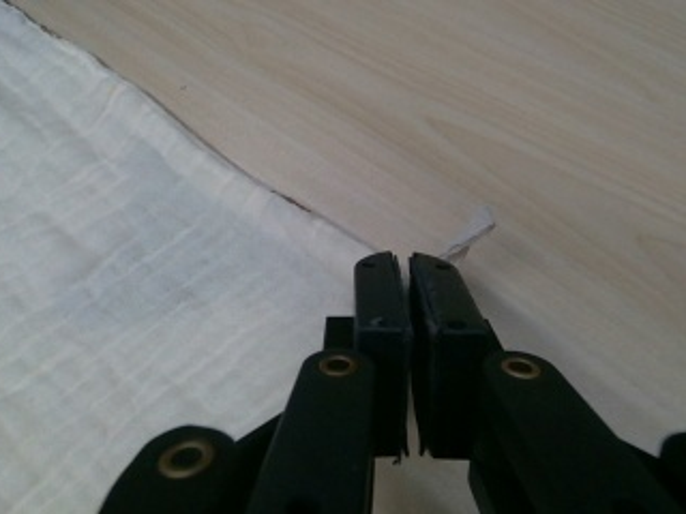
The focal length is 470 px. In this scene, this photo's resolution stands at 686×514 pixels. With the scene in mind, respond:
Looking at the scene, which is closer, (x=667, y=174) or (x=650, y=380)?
(x=650, y=380)

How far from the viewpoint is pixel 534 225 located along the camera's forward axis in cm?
13.4

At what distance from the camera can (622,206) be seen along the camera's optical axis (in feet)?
0.441

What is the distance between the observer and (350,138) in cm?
15.4

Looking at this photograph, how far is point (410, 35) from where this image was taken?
0.568 feet

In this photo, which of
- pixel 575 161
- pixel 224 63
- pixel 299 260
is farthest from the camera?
pixel 224 63

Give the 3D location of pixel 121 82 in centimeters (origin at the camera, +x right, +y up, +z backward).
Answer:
(-8.2, 6.5, -17.4)

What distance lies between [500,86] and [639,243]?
6.9cm

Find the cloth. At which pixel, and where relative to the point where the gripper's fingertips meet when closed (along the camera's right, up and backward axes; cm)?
(61, 266), offset (-9.6, 0.4, -2.9)

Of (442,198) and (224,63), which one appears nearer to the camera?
(442,198)

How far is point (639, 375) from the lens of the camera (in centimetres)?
11.4

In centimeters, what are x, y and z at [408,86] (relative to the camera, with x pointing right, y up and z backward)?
(2.3, 6.0, -16.2)

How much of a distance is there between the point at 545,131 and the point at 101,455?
0.518 ft

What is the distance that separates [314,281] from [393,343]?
4.8 cm

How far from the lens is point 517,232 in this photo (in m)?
0.134

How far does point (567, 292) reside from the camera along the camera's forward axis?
125 millimetres

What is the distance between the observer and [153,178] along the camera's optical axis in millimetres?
153

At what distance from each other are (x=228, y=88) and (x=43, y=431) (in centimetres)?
12.1
